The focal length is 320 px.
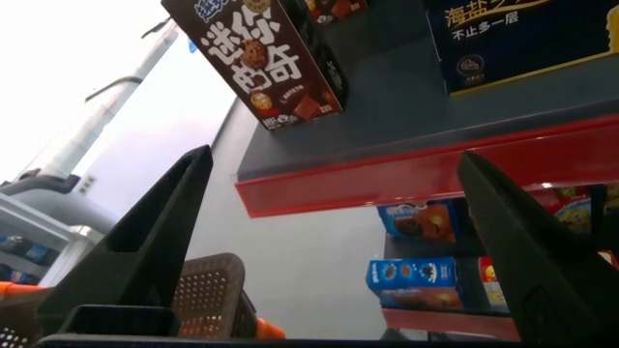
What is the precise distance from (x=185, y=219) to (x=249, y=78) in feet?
0.658

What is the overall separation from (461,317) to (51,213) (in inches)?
70.53

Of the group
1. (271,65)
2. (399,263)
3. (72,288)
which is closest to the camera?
(72,288)

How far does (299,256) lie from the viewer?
1291 millimetres

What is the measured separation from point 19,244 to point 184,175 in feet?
5.661

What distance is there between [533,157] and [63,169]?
191.6cm

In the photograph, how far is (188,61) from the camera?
2233 millimetres

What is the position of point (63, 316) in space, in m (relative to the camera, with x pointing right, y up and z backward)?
(-0.051, -0.029, -0.066)

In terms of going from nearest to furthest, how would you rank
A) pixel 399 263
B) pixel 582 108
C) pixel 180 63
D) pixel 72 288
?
pixel 72 288
pixel 582 108
pixel 399 263
pixel 180 63

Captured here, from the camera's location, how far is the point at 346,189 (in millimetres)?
262

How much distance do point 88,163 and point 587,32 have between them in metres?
1.920

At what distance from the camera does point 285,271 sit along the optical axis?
1283mm

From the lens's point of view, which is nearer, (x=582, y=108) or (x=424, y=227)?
(x=582, y=108)

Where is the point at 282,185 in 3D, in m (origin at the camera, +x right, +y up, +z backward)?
(-0.023, -0.005, -0.284)

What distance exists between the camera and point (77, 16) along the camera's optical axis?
6.777 ft

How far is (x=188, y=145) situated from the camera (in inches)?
81.53

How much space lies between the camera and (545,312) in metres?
0.080

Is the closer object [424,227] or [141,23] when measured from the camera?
[424,227]

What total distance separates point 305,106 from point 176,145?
1.919 m

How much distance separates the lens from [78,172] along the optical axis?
5.159 feet

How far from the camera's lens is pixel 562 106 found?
186 millimetres

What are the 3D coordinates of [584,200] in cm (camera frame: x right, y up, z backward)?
(38.5, -3.0, -43.8)

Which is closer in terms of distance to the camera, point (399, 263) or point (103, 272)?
point (103, 272)
